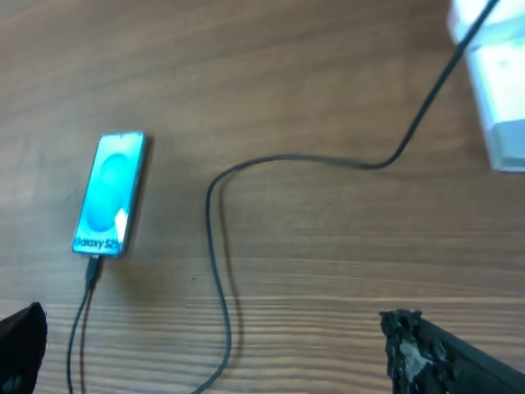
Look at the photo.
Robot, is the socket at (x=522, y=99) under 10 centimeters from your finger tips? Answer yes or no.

no

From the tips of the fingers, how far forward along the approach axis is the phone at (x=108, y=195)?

29.1 centimeters

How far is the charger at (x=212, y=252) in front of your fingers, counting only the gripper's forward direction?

20.7 centimeters

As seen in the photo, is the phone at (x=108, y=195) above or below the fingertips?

above

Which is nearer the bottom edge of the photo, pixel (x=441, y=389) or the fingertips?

pixel (x=441, y=389)

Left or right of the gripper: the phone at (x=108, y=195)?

left

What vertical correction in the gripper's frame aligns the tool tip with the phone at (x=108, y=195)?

down: 9.4 centimeters

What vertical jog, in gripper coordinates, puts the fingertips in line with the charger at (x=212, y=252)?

down: 11.3 centimeters

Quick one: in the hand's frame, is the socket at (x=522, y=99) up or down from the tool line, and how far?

up: 2.9 centimeters

